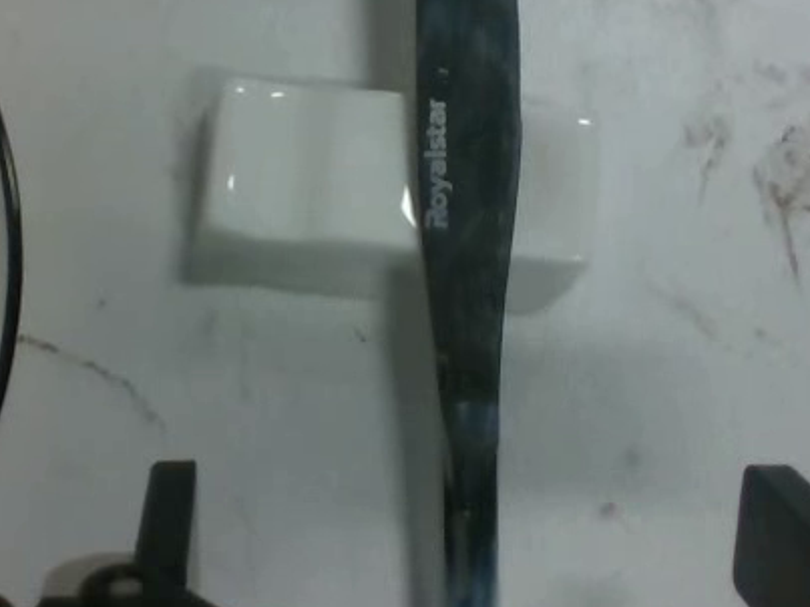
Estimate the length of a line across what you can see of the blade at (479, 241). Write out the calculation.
Real span ~ 1.5 cm
Edge pixels: (423, 241), (511, 241)
Span in the image = 511 - 423 = 88 px
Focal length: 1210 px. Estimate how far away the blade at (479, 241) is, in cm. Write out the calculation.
Depth = focal length * real span / span in the image = 1210 * 1.5 / 88 = 20.6 cm
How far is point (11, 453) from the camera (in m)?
0.217
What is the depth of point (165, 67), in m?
0.233
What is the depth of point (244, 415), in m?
0.220
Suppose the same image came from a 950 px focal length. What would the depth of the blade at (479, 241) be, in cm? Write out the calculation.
Depth = focal length * real span / span in the image = 950 * 1.5 / 88 = 16.2 cm
